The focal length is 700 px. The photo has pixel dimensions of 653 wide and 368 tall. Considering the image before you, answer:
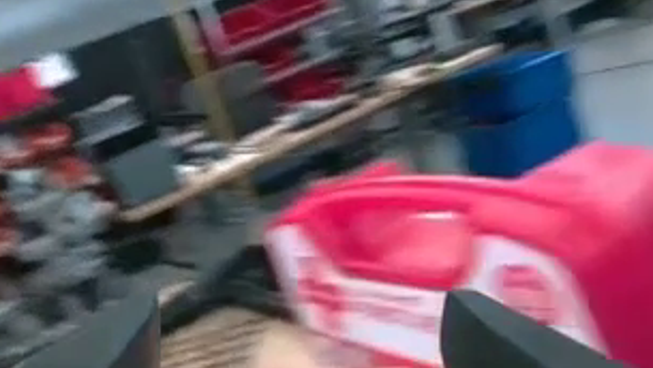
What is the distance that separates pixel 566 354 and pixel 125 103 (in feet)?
17.00

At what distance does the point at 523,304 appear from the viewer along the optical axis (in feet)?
0.92

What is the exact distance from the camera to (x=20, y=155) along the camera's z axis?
2.18 meters

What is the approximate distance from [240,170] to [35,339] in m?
0.91

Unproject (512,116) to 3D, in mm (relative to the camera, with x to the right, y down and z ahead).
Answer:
(834, -307, 3320)

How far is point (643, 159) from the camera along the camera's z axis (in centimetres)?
30.8

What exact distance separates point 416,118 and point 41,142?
1647 mm

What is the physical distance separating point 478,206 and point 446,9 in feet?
18.70

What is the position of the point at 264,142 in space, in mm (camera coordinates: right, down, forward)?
(-254, -163, 2729)

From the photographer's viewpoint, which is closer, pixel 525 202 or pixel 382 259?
pixel 525 202

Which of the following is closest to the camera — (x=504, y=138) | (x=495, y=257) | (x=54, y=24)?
(x=495, y=257)

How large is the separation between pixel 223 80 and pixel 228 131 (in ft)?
1.15

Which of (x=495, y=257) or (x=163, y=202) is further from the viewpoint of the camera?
(x=163, y=202)

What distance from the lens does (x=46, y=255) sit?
7.213 ft

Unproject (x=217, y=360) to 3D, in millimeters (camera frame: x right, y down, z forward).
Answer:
(-109, 174, 669)

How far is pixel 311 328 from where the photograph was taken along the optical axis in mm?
447

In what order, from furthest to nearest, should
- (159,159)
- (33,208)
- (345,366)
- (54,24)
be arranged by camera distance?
1. (54,24)
2. (159,159)
3. (33,208)
4. (345,366)

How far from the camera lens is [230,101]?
11.457 feet

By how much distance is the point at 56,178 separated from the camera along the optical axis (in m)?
2.23

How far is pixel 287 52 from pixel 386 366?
16.378 ft

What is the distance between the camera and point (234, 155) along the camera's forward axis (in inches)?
103.80

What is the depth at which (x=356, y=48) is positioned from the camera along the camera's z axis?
3562 mm

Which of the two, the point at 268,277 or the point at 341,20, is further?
the point at 341,20
